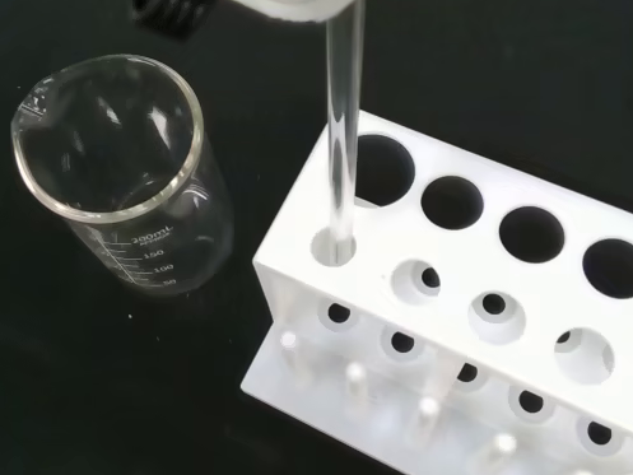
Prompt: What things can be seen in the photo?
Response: There is a glass beaker, a white rack with round holes, a clear glass tube and part of the gripper, over a black surface.

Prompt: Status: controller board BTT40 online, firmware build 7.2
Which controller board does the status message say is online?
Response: The controller board that is online is BTT40.

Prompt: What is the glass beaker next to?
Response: The white rack

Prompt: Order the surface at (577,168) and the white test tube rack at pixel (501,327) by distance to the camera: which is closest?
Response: The white test tube rack at pixel (501,327) is closer to the camera.

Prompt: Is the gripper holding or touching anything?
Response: A clear glass tube runs down from the gripper at the top edge, so it appears to be holding that.

